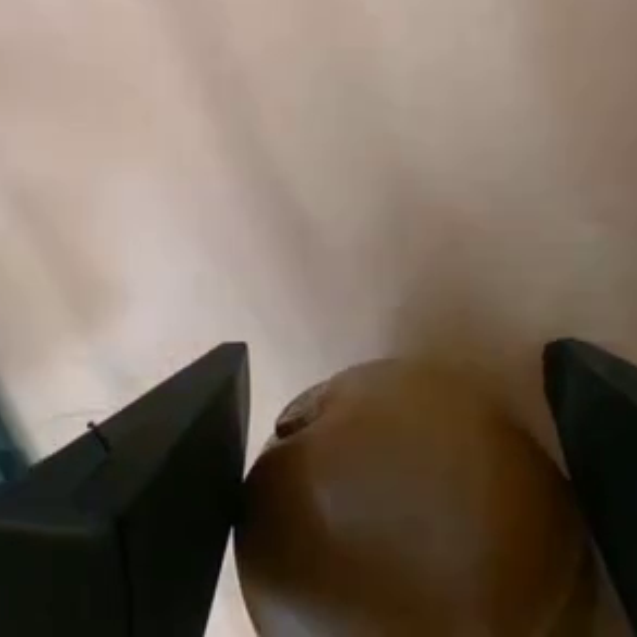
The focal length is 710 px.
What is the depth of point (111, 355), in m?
0.144
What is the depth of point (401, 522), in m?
0.080
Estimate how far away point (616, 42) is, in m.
0.086
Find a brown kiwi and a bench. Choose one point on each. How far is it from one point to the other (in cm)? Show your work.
Brown kiwi: pixel (409, 505), depth ≈ 8.0 cm
Bench: pixel (507, 94), depth ≈ 9.3 cm
Gap across the image ≈ 5.2 cm
Depth gap = 9.3 − 8.0 = 1.3 cm
Straight-line distance = √(gap across the image² + depth gap²) = √(5.2² + 1.3²) = 5.4 cm
